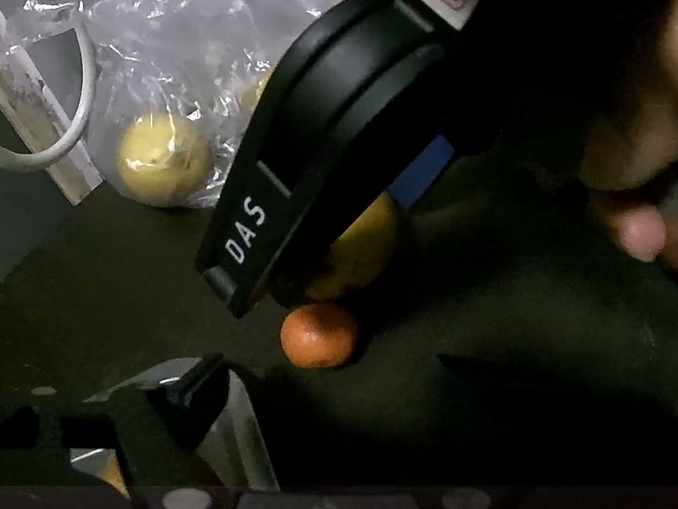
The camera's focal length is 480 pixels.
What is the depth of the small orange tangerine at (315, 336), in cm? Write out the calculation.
Real size ~ 2.9 cm
Edges: (280, 340), (357, 332)
Size in pixels = sqrt((357 - 280)**2 + (340 - 332)**2) = 77 px
Distance = focal length * real size / size in pixels = 480 * 2.9 / 77 = 18.1 cm
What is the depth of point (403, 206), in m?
0.216
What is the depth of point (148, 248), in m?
0.279
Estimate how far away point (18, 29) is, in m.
0.240
